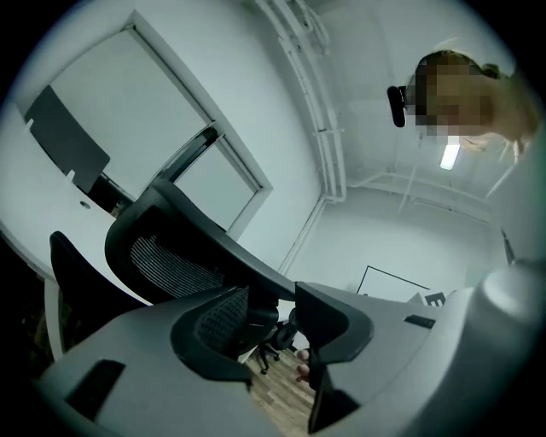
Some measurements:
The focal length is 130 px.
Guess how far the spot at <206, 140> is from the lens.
92 centimetres
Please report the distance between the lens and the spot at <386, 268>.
150 centimetres
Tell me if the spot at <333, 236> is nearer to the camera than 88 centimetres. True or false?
False
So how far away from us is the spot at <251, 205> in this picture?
136 centimetres
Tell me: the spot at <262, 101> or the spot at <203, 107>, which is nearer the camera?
The spot at <203, 107>
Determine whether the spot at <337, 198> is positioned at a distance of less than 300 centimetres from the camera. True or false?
True
